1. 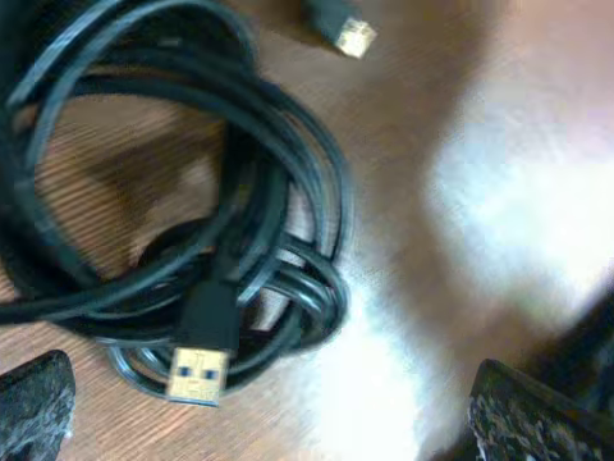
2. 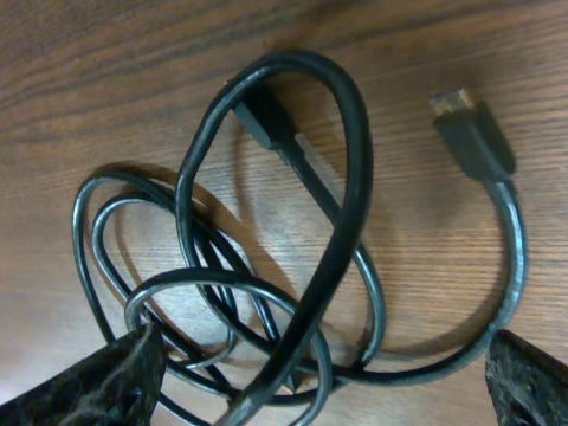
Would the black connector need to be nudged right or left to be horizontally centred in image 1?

Right

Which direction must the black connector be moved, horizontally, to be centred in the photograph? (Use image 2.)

Left

